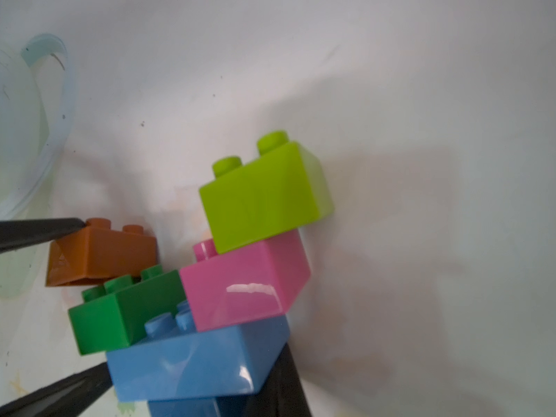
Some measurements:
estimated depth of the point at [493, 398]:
7.5 cm
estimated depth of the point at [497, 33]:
7.2 cm
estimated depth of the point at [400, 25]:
8.2 cm
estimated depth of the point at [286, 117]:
9.8 cm
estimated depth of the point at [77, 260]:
10.4 cm
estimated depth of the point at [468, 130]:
7.5 cm
